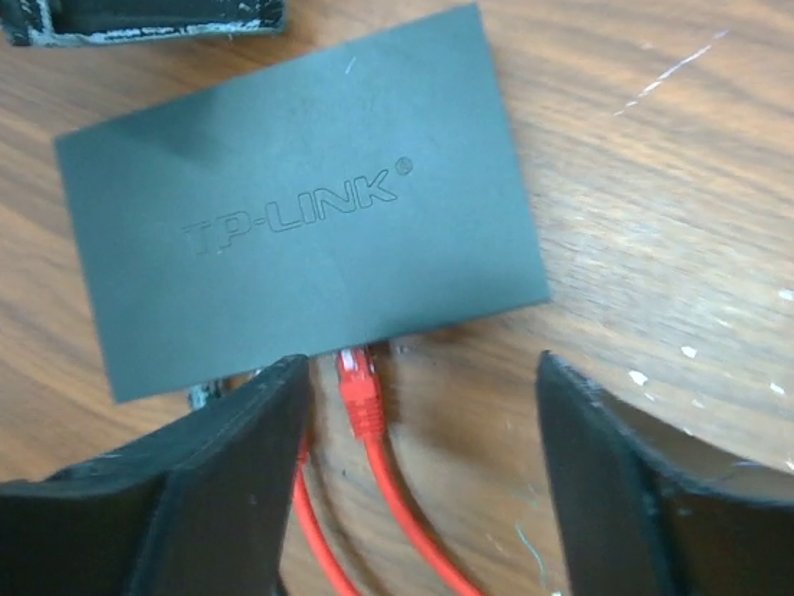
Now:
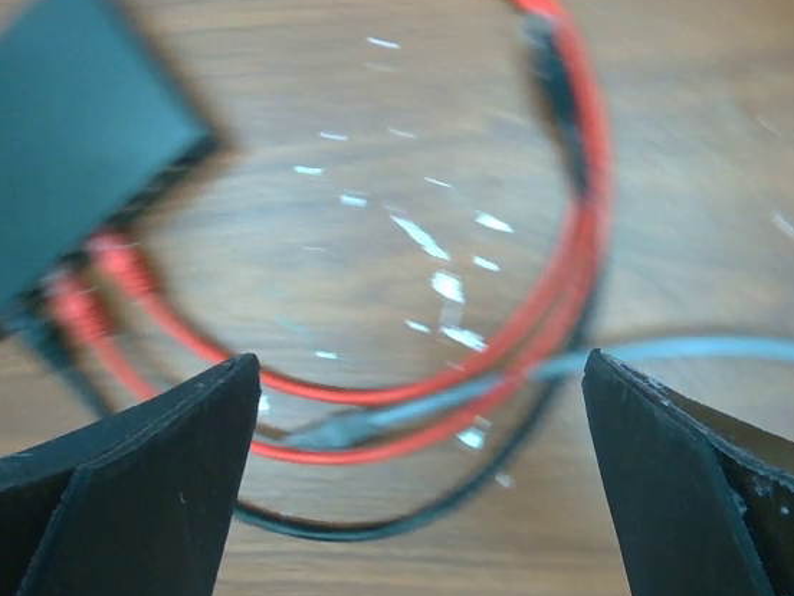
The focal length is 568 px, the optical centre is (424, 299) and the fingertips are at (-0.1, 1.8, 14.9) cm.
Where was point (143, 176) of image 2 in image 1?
[463, 297]
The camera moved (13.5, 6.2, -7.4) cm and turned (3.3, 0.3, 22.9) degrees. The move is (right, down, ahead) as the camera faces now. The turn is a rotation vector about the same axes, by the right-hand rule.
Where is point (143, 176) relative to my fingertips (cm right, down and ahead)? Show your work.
In image 1: (463, 297)
Lens distortion: small
Without the rotation = (463, 297) rotated by (-3.3, -0.3, -22.9) degrees = (463, 314)
Shift in x = 463 − 143 = 320 px
Pixels from centre = 463 − 424 = 39 px
Depth = (focal length × move right − pixels from centre × move ahead) ÷ shift = (568 × 13.5 − 39 × (-7.4)) ÷ 320 = (7668 − (-288.6)) ÷ 320 = 7956.6 ÷ 320 = 24.9 cm
Right of the camera ≈ -12.5 cm
Down from the camera ≈ -5.5 cm
Offset = (right, down, depth) − fingertips = (-12.5, -5.5, 24.9) − (-0.1, 1.8, 14.9) = (-12.4, -7.3, 10.0) cm
Would closing now pinch that exact spot? no
